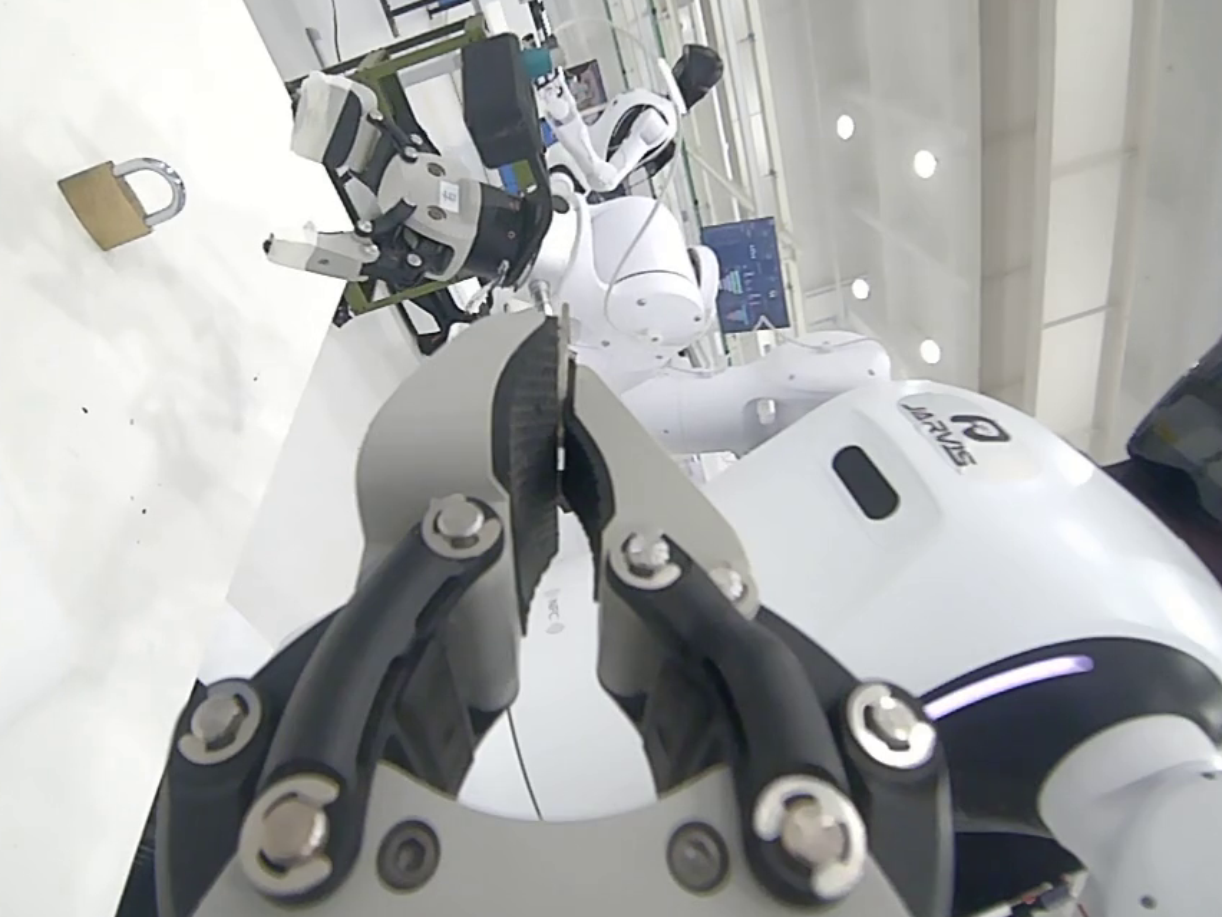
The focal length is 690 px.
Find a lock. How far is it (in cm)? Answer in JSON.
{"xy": [119, 205], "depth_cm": 38.4}
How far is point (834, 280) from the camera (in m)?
6.06
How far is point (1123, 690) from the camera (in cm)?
33.7
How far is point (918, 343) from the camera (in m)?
5.46
